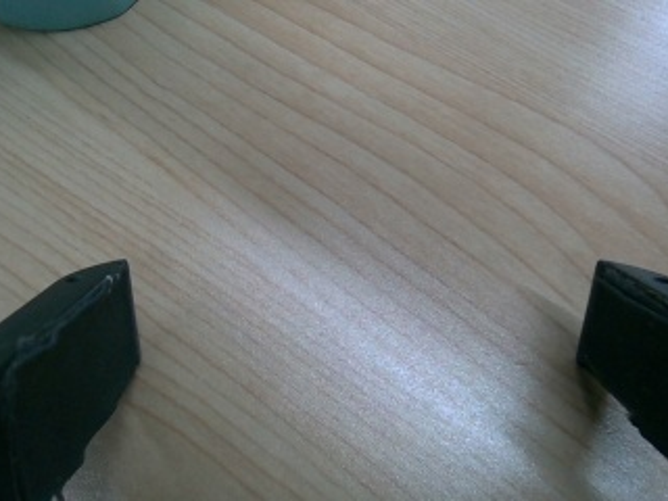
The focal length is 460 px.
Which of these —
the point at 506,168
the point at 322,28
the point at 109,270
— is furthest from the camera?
the point at 322,28

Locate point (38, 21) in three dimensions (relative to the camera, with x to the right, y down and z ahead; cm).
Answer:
(-9.2, -7.1, 13.6)

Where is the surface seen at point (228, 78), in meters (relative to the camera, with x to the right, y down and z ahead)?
(-0.031, -0.051, 0.133)

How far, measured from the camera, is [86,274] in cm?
7.7

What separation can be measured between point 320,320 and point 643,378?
0.193 feet

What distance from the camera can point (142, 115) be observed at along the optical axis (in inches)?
4.95

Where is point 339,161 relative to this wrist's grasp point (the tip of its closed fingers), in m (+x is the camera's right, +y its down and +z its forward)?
(-0.003, -0.030, 0.008)

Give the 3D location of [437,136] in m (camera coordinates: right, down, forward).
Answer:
(0.028, -0.031, 0.125)

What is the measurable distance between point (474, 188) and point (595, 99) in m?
0.050

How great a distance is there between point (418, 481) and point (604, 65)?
12.9 centimetres

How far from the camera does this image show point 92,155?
0.392 ft

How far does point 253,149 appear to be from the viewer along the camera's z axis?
12.1cm

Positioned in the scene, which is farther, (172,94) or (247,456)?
(172,94)

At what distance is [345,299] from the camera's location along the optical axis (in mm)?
103

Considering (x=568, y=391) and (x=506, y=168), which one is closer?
(x=568, y=391)

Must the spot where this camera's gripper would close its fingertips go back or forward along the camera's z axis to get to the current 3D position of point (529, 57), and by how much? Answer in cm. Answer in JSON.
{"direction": "forward", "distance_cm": 2.7}

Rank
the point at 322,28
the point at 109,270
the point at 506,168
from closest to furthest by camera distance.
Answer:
the point at 109,270 < the point at 506,168 < the point at 322,28

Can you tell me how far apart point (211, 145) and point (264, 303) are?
48 millimetres

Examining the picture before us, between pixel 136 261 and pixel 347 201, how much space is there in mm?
53

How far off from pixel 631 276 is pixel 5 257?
13.0 cm

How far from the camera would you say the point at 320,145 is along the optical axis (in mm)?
122

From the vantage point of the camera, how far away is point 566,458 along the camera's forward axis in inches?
3.54

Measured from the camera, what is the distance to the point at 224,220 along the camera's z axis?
11.1cm

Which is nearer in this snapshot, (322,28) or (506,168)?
(506,168)

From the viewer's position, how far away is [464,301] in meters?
0.104

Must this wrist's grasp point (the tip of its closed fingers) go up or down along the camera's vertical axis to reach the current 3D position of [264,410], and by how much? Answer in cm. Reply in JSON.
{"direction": "down", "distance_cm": 2.6}

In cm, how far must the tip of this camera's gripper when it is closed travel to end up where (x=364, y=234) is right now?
1.1
